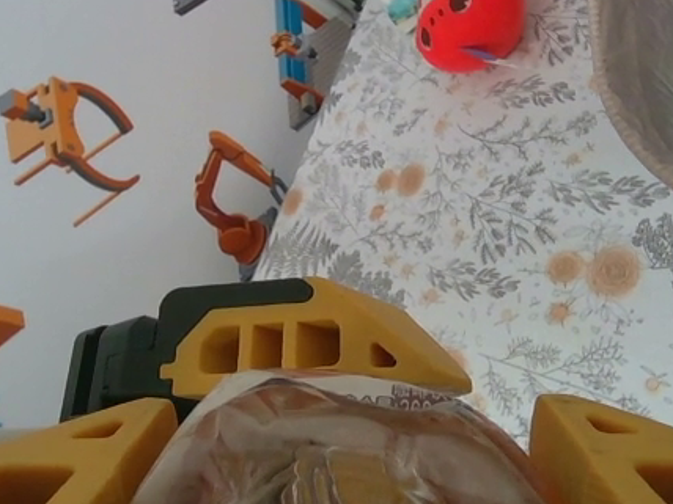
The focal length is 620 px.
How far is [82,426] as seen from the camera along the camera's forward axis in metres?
0.08

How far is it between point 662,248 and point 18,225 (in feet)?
2.24

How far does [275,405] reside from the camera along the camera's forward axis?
0.07 meters

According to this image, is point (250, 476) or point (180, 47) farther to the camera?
point (180, 47)

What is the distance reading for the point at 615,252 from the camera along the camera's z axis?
478 mm

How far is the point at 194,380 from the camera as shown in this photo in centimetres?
14.3

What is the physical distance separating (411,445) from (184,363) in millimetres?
86

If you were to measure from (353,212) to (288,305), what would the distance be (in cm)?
59.9

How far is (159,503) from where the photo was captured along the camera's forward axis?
0.235ft

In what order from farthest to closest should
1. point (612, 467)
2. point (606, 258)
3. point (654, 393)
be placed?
point (606, 258), point (654, 393), point (612, 467)

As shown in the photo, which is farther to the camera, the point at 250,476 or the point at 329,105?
the point at 329,105

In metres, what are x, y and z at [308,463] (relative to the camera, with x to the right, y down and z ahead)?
(-0.003, 0.024, 0.071)

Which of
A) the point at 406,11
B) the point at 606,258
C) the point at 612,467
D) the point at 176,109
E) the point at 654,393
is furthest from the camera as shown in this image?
the point at 176,109

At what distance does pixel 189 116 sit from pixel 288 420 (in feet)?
2.67

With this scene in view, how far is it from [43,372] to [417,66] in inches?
23.55

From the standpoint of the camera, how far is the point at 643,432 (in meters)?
0.08

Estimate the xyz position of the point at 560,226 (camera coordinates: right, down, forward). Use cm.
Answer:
(19.0, -2.1, 52.0)

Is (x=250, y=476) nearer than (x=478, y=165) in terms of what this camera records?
Yes

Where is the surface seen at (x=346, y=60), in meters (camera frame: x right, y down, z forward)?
(0.015, -0.272, 0.859)

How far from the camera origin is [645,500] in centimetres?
6.5

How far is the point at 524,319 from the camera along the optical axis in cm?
52.0

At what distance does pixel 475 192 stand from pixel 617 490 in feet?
1.81

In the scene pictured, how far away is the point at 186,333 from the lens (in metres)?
0.15
